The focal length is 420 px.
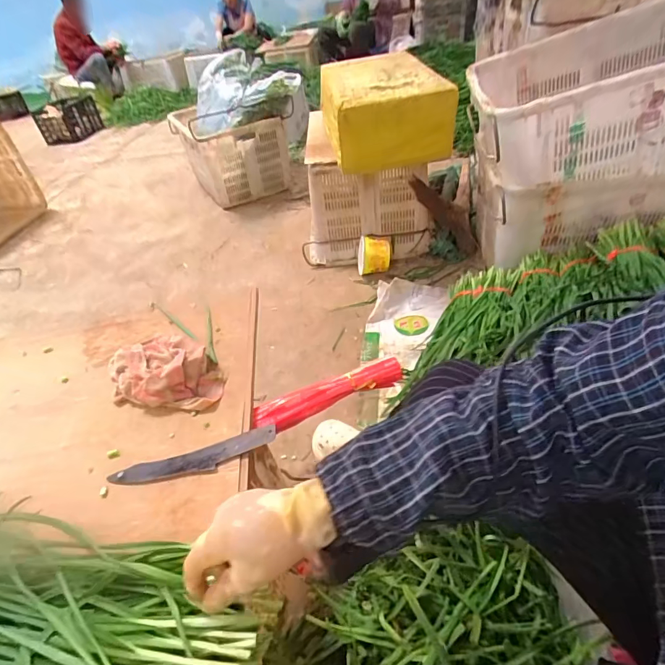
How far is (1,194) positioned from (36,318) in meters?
1.09

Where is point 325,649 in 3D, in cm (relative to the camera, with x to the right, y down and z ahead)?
(-0.9, 38.1, 50.0)

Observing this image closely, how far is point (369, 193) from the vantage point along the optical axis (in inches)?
57.75

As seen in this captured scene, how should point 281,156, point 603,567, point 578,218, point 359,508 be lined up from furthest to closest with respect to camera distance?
point 281,156
point 578,218
point 603,567
point 359,508

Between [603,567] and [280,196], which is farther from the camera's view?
[280,196]

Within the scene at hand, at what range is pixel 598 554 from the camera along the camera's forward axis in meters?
0.41

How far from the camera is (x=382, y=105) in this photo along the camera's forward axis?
115.4cm

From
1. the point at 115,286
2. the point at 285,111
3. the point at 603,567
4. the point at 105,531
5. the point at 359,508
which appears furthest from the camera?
the point at 285,111

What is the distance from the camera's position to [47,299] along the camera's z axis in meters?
1.56

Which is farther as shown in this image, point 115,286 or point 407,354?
point 115,286

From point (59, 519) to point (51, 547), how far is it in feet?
0.13

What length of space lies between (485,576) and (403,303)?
922 millimetres

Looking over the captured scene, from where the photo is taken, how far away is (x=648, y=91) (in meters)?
0.94

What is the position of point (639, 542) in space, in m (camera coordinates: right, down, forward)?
(0.280, 0.191, 0.392)

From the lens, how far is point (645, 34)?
122.8 cm

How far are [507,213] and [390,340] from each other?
1.500 feet

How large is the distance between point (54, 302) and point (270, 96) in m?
1.23

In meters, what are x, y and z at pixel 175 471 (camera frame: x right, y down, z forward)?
(-0.197, 0.174, 0.520)

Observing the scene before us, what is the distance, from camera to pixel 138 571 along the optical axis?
39.5 cm

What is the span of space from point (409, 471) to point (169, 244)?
172.5 cm

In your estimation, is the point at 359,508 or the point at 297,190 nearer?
the point at 359,508

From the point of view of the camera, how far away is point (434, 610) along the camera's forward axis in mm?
485

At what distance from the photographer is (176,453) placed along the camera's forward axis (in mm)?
545
